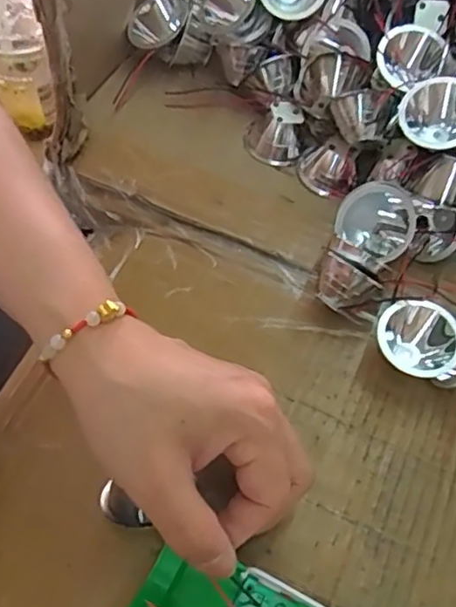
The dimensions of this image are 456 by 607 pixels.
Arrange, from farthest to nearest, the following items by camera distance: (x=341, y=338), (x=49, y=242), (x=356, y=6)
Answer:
(x=356, y=6)
(x=341, y=338)
(x=49, y=242)

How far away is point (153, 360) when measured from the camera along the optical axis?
23.4 cm

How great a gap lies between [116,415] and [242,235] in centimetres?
16.6

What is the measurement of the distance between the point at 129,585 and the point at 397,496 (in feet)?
0.433

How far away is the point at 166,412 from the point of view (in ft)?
0.727

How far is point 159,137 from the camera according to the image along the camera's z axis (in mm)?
389

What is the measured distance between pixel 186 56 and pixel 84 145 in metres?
0.098

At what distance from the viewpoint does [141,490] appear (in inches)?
8.62

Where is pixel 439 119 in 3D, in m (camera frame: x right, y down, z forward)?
(0.118, -0.102, 0.342)

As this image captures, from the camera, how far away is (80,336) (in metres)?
0.234

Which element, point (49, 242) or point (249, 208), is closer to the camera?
point (49, 242)

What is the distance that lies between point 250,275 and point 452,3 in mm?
189

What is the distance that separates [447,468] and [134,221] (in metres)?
0.223

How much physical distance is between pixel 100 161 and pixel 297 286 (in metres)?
0.142

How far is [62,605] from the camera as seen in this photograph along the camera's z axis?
259 mm

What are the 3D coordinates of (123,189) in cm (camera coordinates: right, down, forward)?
(-6.3, -6.7, 36.8)

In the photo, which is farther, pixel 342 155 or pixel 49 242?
pixel 342 155

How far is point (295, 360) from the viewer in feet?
1.072

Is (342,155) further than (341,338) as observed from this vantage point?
Yes

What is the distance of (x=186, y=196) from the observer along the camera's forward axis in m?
0.367

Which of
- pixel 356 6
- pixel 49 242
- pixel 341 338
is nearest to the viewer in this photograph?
pixel 49 242

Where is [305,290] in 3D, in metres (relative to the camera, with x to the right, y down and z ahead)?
(0.044, -0.006, 0.348)

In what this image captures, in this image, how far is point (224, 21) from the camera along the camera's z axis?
380 mm
